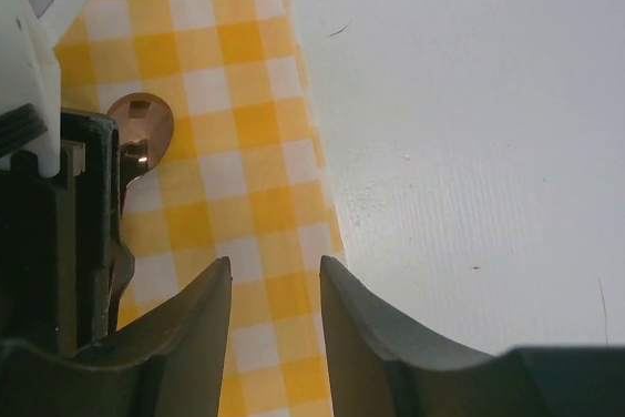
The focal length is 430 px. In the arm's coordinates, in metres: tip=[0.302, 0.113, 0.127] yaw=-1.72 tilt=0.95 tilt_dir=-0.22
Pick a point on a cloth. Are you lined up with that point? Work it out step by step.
Cloth: pixel (184, 24)
Going straight down, the gripper lands at: (259, 258)
Offset right in the image ≈ -0.045 m
Offset up in the image ≈ 0.139 m
Image right, in the arm's axes = (cos(yaw), sin(yaw)) = (cos(-1.72), sin(-1.72)) = (-0.149, -0.989)
Image up, in the arm's axes = (-sin(yaw), cos(yaw)) = (0.989, -0.149)
Move = offset right × image right + offset up × image up = -0.045 × (-0.149, -0.989) + 0.139 × (0.989, -0.149) = (0.144, 0.024) m
Goal = tip + move = (0.302, 0.113) + (0.144, 0.024) = (0.446, 0.137) m
Length of the move = √(0.144² + 0.024²) = 0.146 m
Lined up (within 0.02 m)? 0.146 ≥ 0.02, so no
